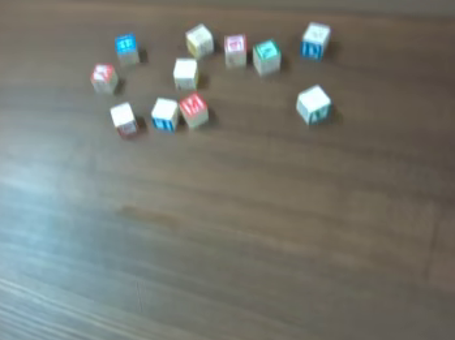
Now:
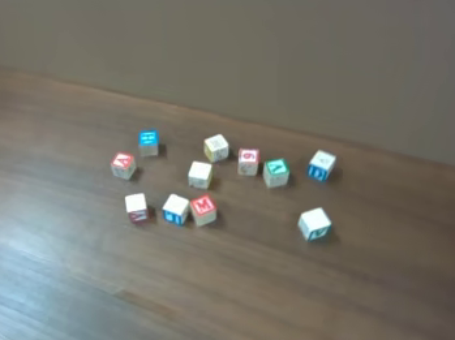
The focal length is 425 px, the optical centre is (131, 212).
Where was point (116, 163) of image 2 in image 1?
[96, 77]
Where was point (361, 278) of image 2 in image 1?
[368, 153]
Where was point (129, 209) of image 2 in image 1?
[117, 123]
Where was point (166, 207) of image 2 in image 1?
[155, 114]
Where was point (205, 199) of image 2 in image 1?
[194, 99]
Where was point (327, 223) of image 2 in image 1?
[327, 102]
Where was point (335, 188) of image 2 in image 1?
[332, 62]
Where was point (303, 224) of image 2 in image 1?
[301, 108]
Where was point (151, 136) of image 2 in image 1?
[129, 42]
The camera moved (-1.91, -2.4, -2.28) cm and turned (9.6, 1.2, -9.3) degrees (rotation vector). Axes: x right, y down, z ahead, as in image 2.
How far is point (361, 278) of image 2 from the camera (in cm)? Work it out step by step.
In image 1: (368, 153)
Lens distortion: small
Without the rotation = (368, 153) rotated by (-9.6, -1.2, 9.3) degrees = (357, 262)
Parallax in y = 262 - 278 = -16 px
Pixels from centre = 262 - 212 = 50 px
Depth = (focal length · move down - pixels from centre · move ahead) / parallax = (425 · (-2.4) - 50 · (-2.28)) / (-16) = (-1020 - (-114)) / (-16) = -906 / (-16) = 56.6 cm
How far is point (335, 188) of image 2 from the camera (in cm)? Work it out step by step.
In image 1: (332, 62)
Lens distortion: small
Without the rotation = (332, 62) rotated by (-9.6, -1.2, 9.3) degrees = (329, 171)
Parallax in y = 171 - 188 = -17 px
Pixels from centre = 171 - 212 = -41 px
Depth = (focal length · move down - pixels from centre · move ahead) / parallax = (425 · (-2.4) - (-41) · (-2.28)) / (-17) = (-1020 - 93.48) / (-17) = -1113.48 / (-17) = 65.5 cm
